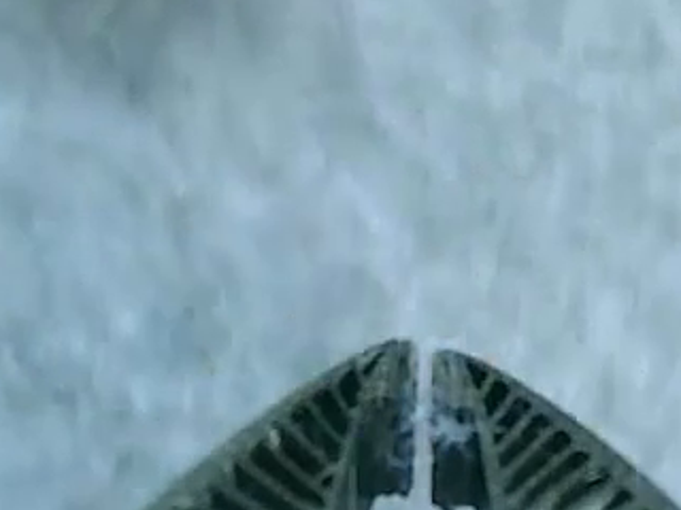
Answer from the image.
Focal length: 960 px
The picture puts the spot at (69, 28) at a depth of 7.4 inches.
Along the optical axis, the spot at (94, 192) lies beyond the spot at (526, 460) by 2.9 inches.
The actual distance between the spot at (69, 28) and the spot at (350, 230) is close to 2.6 inches.
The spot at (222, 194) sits 6.9 inches from the camera.
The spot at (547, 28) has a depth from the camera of 7.5 inches.
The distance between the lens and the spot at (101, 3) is 7.5 inches.
